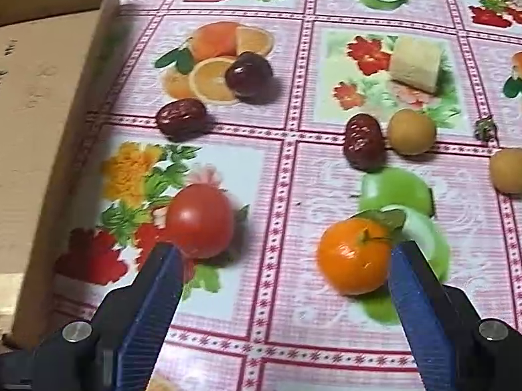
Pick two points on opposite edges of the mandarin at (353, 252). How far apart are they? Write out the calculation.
Actual size ≈ 3.3 cm
Endpoints: (346, 295), (359, 217)
Size in the image = √((359 - 346)² + (295 - 217)²) = 79 px
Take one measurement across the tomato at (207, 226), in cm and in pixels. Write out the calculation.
Actual size ≈ 3.2 cm
Endpoints: (172, 199), (229, 243)
Size in the image = √((229 - 172)² + (243 - 199)²) = 72 px
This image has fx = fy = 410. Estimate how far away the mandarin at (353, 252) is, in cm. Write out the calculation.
Depth = focal length · actual size / size in the image = 410 · 3.3 / 79 = 17.1 cm
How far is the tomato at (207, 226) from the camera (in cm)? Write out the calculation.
Depth = focal length · actual size / size in the image = 410 · 3.2 / 72 = 18.2 cm
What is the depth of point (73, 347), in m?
0.07
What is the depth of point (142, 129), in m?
0.24
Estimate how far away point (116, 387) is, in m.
0.06
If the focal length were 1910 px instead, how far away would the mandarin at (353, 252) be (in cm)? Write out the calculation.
Depth = focal length · actual size / size in the image = 1910 · 3.3 / 79 = 79.8 cm
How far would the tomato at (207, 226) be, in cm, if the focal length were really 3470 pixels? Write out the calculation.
Depth = focal length · actual size / size in the image = 3470 · 3.2 / 72 = 154.2 cm
